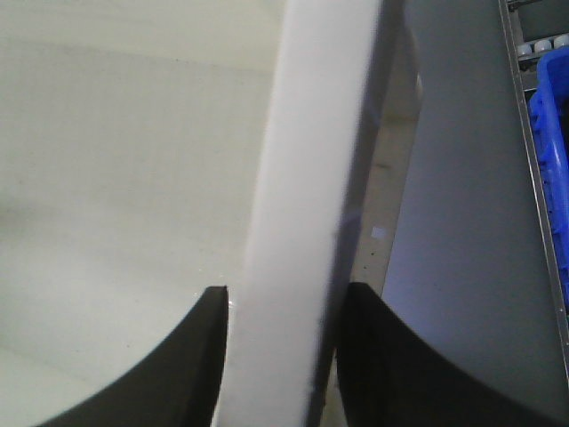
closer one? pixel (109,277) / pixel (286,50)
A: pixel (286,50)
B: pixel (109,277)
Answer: A
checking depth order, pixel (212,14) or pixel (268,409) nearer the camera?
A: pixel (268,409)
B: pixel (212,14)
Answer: A
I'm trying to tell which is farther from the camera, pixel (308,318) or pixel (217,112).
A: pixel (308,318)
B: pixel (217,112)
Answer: B
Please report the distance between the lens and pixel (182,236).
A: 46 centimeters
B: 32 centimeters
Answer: B
